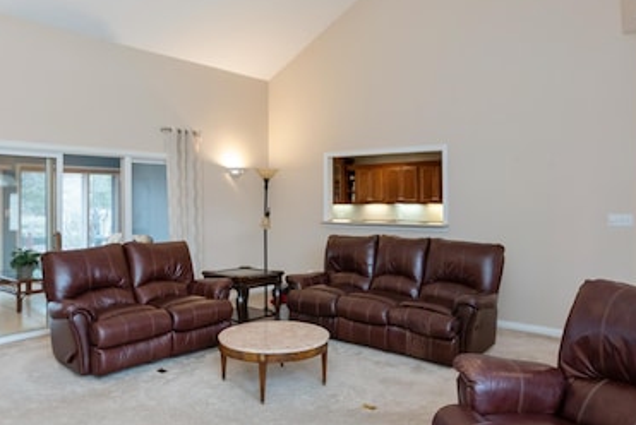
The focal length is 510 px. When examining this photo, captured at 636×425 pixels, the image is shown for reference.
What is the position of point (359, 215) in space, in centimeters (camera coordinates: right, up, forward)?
(61, -4, 776)

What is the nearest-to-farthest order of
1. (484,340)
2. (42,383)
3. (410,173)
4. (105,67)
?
1. (42,383)
2. (484,340)
3. (105,67)
4. (410,173)

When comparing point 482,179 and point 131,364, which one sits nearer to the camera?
point 131,364

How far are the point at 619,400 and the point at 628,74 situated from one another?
3.95 meters

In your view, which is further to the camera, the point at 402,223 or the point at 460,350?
the point at 402,223

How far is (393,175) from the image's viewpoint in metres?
7.27

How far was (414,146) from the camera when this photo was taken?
6.39 m

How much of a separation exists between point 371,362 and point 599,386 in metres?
2.44

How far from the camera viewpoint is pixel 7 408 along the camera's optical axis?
3.49m

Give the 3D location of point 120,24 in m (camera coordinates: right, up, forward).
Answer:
(-2.19, 2.08, 5.65)

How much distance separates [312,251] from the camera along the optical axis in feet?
24.2

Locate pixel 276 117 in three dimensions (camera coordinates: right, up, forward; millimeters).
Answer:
(-633, 1437, 7780)

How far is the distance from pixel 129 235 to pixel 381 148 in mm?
3343

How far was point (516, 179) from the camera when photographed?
5.68m

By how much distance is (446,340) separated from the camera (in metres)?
4.41

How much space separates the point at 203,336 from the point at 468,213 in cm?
327

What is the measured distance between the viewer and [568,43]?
5.34 meters

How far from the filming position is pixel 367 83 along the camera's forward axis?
268 inches

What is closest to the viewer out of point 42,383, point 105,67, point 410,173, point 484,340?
point 42,383

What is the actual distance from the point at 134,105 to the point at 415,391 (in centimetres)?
455

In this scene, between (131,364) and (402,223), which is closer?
(131,364)

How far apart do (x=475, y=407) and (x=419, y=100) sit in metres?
4.66

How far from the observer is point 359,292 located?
551 centimetres
